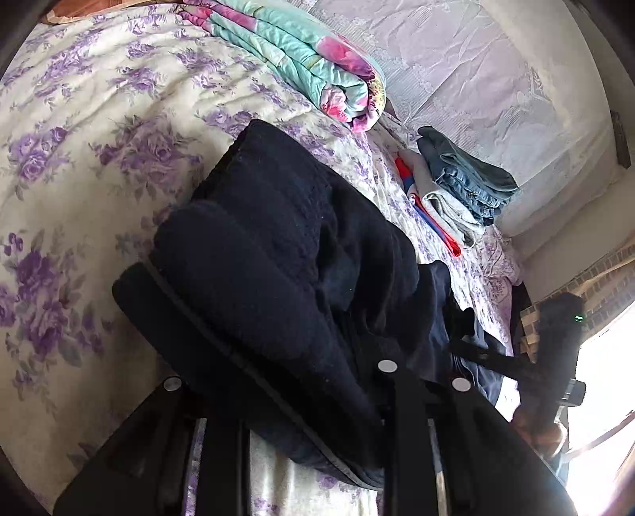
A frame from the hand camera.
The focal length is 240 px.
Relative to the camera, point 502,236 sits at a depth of 82.0 cm.
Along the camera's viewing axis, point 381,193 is 32.7 cm out.
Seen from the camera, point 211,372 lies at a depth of 6.4 cm.
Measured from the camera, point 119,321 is 6.6 cm away.
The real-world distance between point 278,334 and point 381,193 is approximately 30.5 cm.
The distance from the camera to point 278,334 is 6.4 cm.
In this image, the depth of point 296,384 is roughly 7.0 cm.
